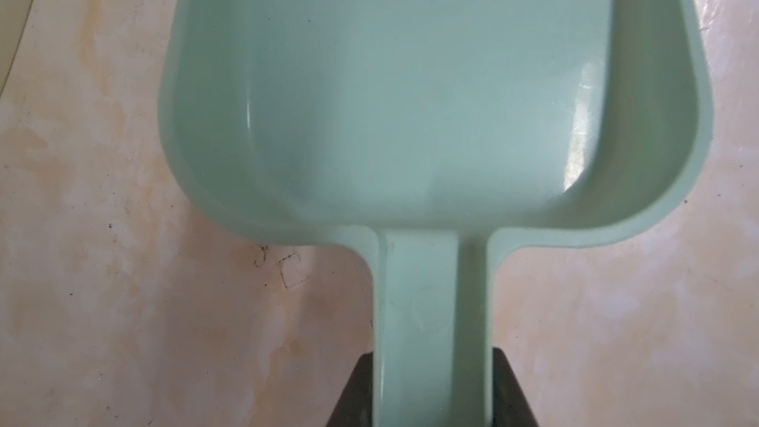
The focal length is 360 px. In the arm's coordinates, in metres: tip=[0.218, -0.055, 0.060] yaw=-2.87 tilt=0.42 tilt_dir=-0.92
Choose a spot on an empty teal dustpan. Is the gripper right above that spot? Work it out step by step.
Empty teal dustpan: at (428, 56)
Going straight down, the gripper lands at: (420, 379)
Offset right in the image: about -0.002 m
Offset up in the image: about 0.085 m
Image right, in the arm's axes = (cos(yaw), sin(yaw)) = (cos(-2.87), sin(-2.87)) = (-0.963, -0.268)
Image up, in the arm's axes = (-sin(yaw), cos(yaw)) = (0.268, -0.963)
Move = offset right * image right + offset up * image up = -0.002 * (-0.963, -0.268) + 0.085 * (0.268, -0.963) = (0.025, -0.081) m
New position = tip + move = (0.218, -0.055) + (0.025, -0.081) = (0.243, -0.136) m
Distance to move = sqrt(0.025^2 + (-0.081)^2) = 0.085 m
Lined up (within 0.02 m)? 0.085 >= 0.02, so no
